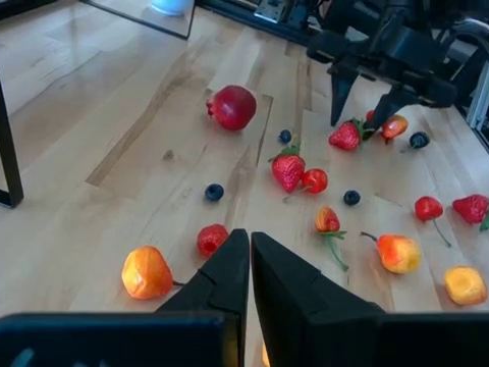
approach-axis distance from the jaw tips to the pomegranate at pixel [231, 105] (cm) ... 27.3
